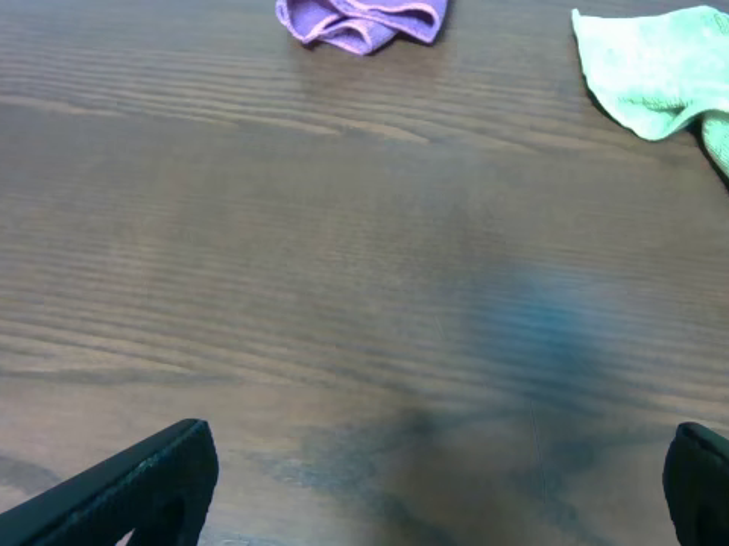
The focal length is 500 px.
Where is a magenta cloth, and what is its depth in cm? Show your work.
Position in the image: (357, 35)
Endpoints: (287, 27), (439, 27)
Apparent size = 439 - 287 = 152 px
Real size ~ 11.7 cm
Distance from the camera = focal length * real size / apparent size = 500 * 11.7 / 152 = 38.5 cm
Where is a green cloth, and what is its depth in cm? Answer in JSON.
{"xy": [684, 65], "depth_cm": 36.3}
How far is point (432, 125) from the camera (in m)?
0.352
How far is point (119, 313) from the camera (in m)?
0.267
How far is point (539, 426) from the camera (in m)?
0.238
